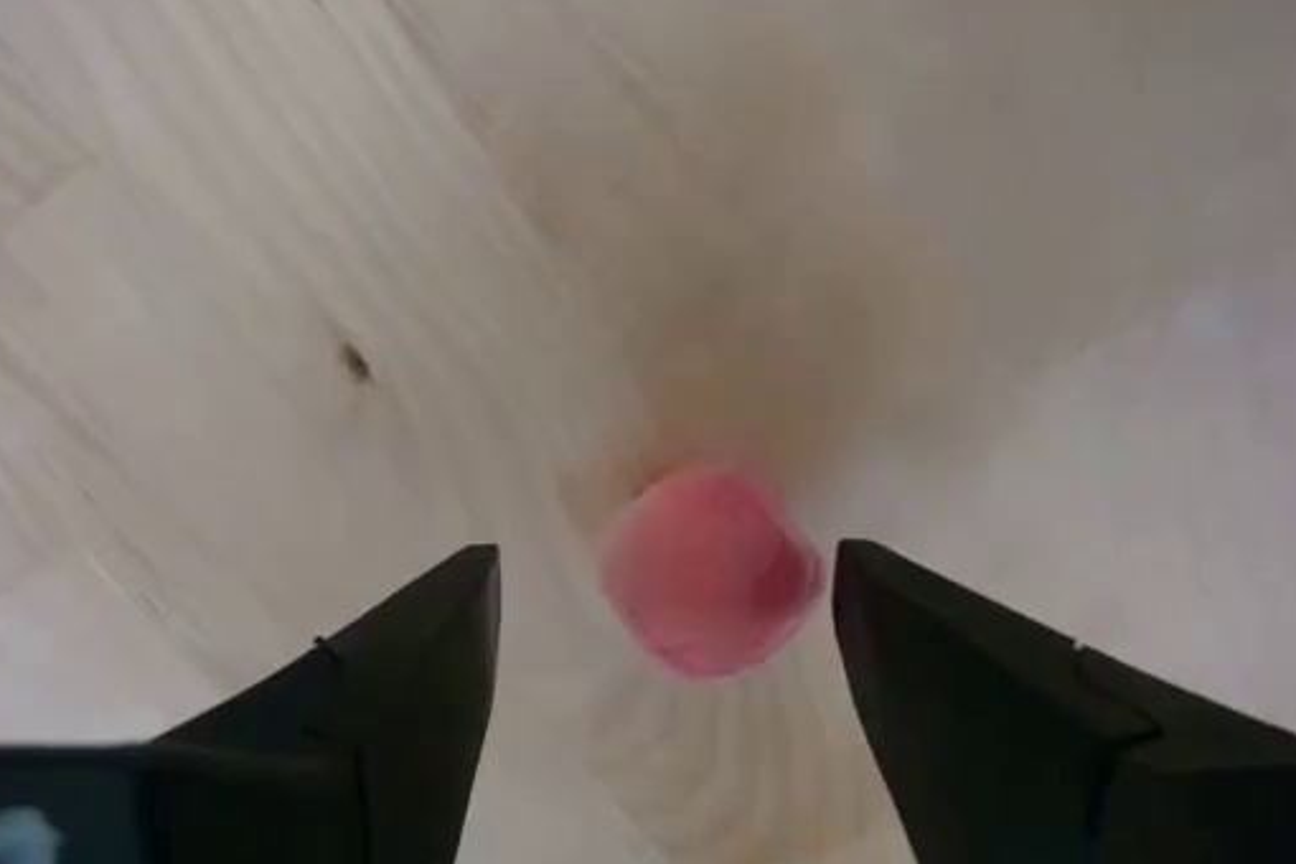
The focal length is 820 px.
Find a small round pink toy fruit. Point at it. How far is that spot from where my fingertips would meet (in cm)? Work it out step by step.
Where the fingertips would meet: at (664, 575), depth ≈ 10.9 cm
Small round pink toy fruit: at (715, 583), depth ≈ 11.7 cm
Forward = object depth - fingertip depth = 11.7 - 10.9 = 0.8 cm
Right of the fingertips ≈ 0.8 cm
Down from the fingertips ≈ 0.2 cm
Straight-line distance = √(forward² + right² + down²) = √(0.8² + 0.8² + 0.2²) = 1.1 cm
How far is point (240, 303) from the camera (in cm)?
12.4
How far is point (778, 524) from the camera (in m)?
0.121
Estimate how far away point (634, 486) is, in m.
0.135
